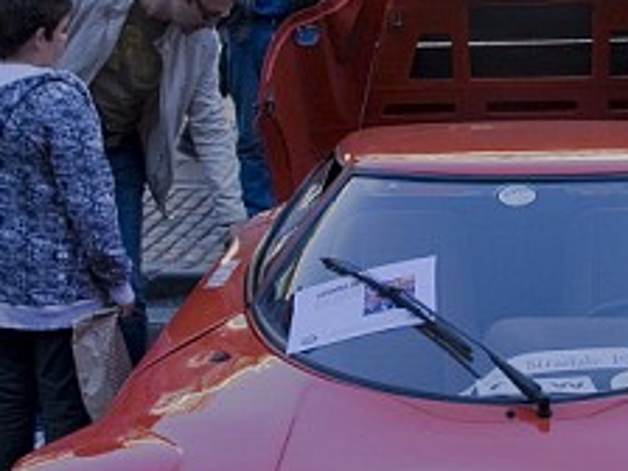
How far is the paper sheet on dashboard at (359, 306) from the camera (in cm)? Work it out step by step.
Edges: (289, 319), (436, 282)
Real size ≈ 33.4 cm
Size in the image = √((436 − 289)² + (319 − 282)²) = 152 px
Focal length ≈ 1730 px
Depth = focal length × real size / size in the image = 1730 × 33.4 / 152 = 380.1 cm
